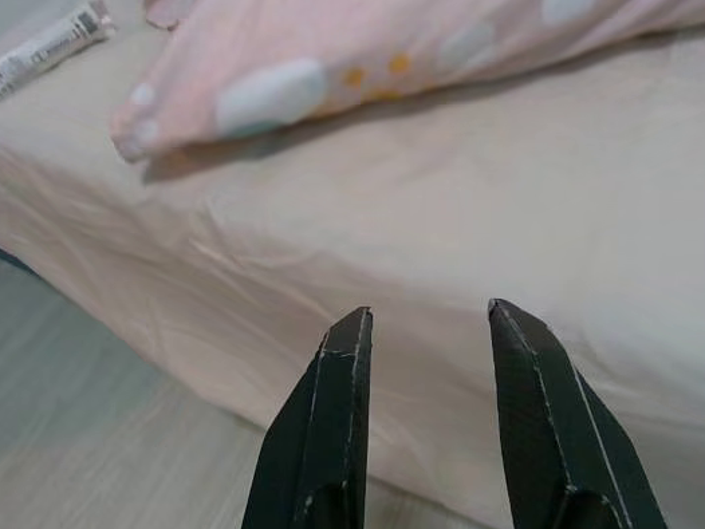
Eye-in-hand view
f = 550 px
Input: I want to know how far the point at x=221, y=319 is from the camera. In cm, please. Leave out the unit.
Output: 41.3
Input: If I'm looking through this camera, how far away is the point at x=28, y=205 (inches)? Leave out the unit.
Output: 18.5
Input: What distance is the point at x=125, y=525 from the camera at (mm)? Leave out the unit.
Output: 609
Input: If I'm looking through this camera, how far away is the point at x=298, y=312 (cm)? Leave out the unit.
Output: 35.2
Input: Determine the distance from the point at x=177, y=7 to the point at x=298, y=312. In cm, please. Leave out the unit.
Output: 31.4
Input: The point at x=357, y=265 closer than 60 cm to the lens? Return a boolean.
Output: true
